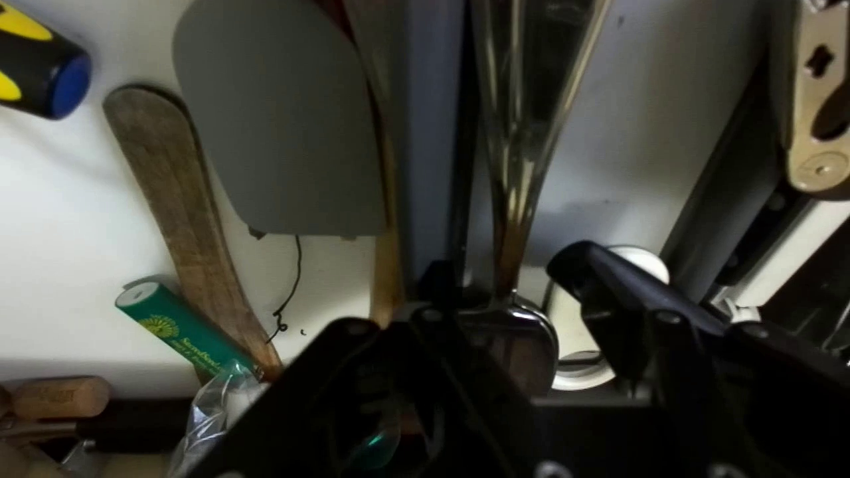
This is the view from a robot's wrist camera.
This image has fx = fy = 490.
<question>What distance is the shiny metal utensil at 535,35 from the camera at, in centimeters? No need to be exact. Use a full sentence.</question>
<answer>From the viewpoint of this photo, the shiny metal utensil at 535,35 is 11 cm away.</answer>
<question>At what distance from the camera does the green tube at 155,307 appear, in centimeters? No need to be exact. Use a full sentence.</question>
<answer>Seen from the camera, the green tube at 155,307 lies at a depth of 21 cm.</answer>
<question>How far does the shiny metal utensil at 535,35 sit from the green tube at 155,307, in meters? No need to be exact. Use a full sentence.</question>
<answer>The vector from the green tube at 155,307 to the shiny metal utensil at 535,35 has a length of 0.19 m.</answer>
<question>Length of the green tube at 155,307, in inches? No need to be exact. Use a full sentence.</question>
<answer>The maximum extent of the green tube at 155,307 is roughly 2 in.</answer>
